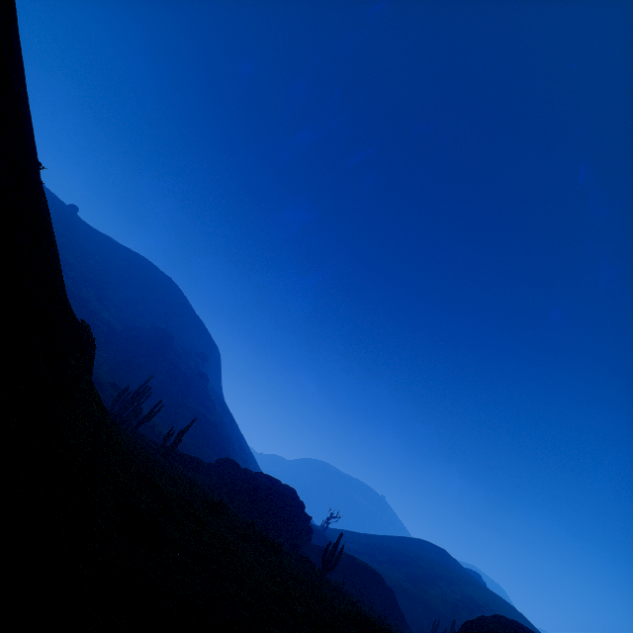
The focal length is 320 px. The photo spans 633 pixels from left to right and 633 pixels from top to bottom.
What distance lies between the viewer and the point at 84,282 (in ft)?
260

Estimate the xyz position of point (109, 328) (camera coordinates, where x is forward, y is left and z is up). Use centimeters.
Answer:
(7219, 4726, -282)

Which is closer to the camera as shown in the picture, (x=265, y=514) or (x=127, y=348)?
(x=265, y=514)

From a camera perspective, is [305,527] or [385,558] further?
[385,558]

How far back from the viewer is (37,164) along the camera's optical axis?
21.8ft

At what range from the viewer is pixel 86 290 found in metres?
77.3

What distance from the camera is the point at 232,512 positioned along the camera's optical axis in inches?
793

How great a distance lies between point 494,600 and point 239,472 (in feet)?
226

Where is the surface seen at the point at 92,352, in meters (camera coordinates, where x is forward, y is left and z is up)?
(11.05, 7.82, -1.26)

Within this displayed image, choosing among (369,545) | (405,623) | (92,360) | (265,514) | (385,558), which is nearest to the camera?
(92,360)

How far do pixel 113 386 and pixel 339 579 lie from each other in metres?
42.2

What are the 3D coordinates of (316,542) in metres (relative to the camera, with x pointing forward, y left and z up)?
(63.41, 0.10, -45.28)

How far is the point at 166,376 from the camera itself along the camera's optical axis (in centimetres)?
7244

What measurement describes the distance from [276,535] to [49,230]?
115 ft

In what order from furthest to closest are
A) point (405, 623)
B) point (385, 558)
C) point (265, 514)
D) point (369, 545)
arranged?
point (369, 545)
point (385, 558)
point (405, 623)
point (265, 514)

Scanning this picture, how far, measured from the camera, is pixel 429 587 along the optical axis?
62656 millimetres

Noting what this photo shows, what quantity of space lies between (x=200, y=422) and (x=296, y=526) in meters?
40.2

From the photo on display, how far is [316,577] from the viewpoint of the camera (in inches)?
798

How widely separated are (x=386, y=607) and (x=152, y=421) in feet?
133

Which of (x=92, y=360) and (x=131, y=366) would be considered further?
(x=131, y=366)

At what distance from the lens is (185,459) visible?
33188mm

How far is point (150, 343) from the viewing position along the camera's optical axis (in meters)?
77.9

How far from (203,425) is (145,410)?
42.5 ft
